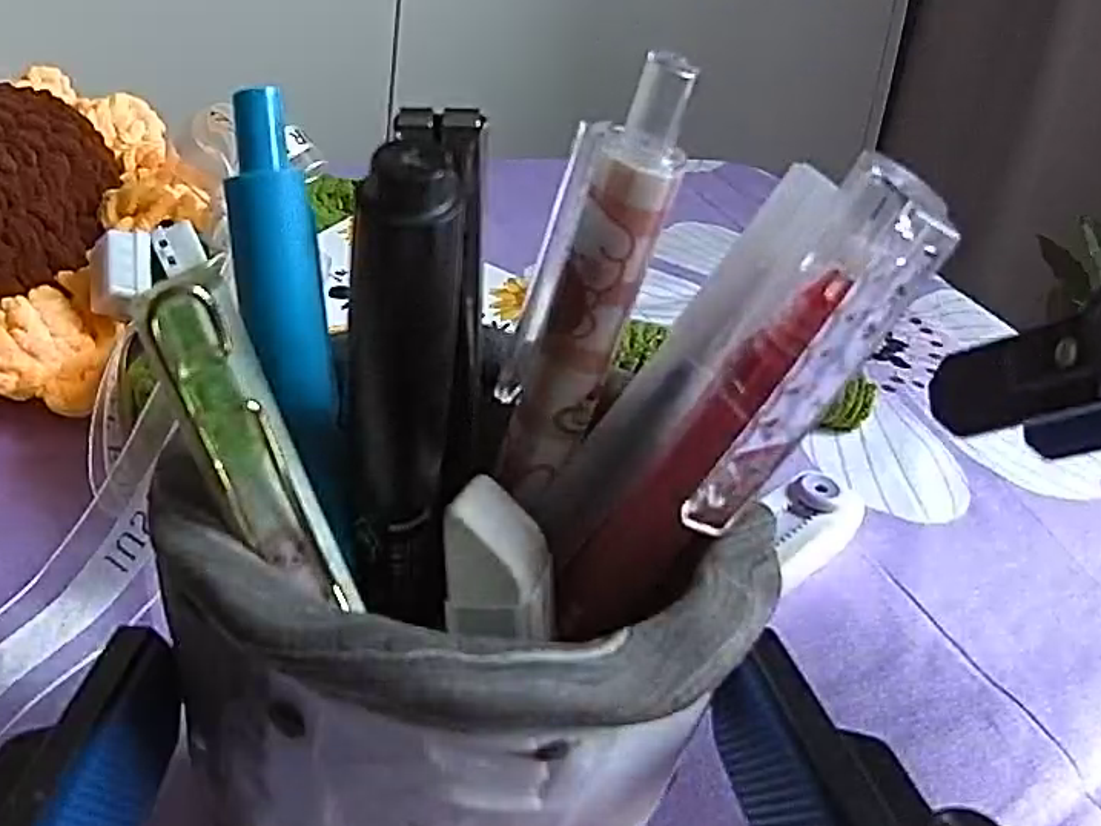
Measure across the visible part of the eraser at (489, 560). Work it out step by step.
Real size ≈ 1.1 cm
Edge pixels: (446, 561), (550, 559)
Size in pixels = √((550 − 446)² + (561 − 559)²) = 104 px
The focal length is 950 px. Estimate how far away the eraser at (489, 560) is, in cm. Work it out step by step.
Depth = focal length × real size ÷ size in pixels = 950 × 1.1 ÷ 104 = 10.0 cm
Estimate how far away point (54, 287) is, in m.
0.269
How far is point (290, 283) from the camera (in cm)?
10.4
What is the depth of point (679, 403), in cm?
9.7
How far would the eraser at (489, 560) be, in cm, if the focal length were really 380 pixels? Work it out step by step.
Depth = focal length × real size ÷ size in pixels = 380 × 1.1 ÷ 104 = 4.0 cm
